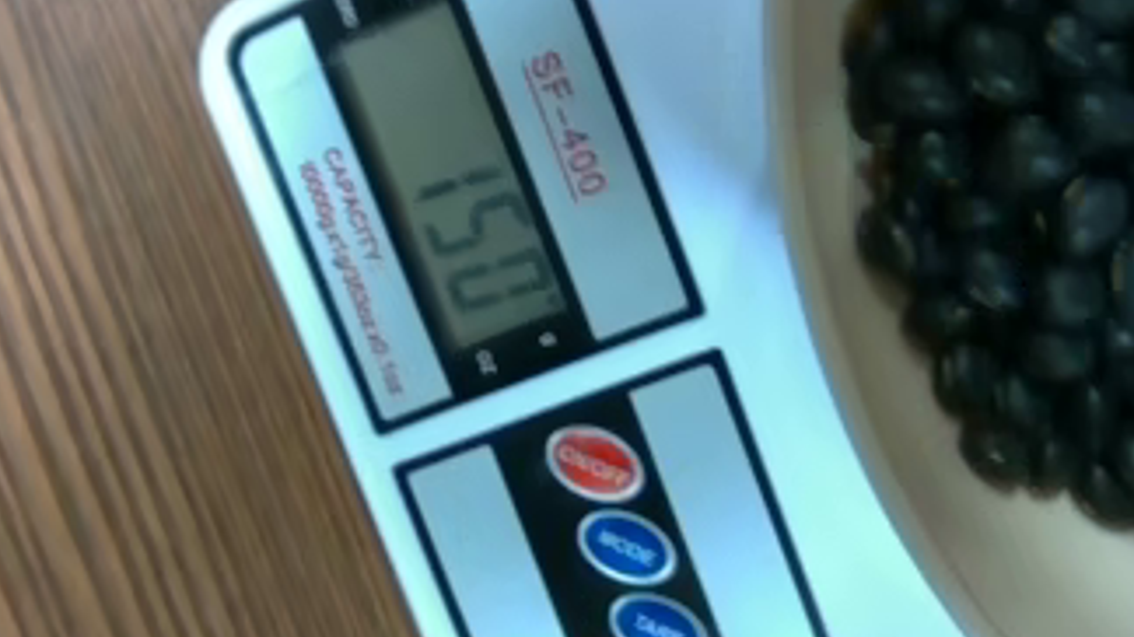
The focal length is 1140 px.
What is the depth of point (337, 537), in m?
0.203
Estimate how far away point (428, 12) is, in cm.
17.1
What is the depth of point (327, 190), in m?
0.179
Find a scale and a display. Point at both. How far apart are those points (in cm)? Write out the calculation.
Scale: at (488, 82), depth ≈ 17.1 cm
Display: at (435, 141), depth ≈ 17.4 cm
Difference in the image plane ≈ 1.1 cm
Depth difference = 17.4 - 17.1 = 0.3 cm
Distance = √(difference in the image plane² + depth difference²) = √(1.1² + 0.3²) = 1.1 cm
